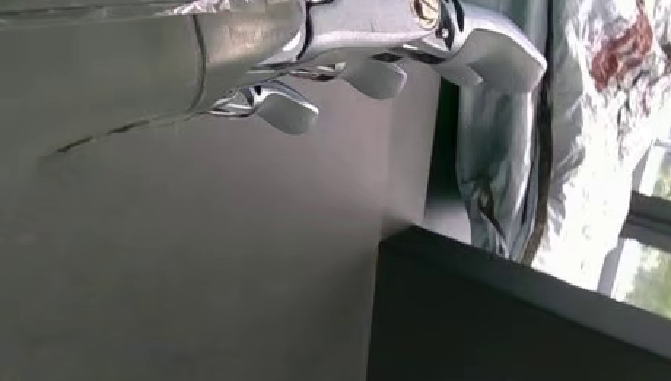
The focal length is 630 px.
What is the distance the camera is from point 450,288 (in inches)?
13.35

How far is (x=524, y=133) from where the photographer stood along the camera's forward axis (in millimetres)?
423

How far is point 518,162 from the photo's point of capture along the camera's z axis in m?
0.432

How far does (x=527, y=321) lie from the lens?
1.019 feet

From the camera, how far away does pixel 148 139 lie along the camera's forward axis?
22.8cm

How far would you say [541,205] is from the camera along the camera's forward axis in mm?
447

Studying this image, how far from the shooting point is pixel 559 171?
435 millimetres

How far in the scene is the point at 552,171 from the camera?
436 mm
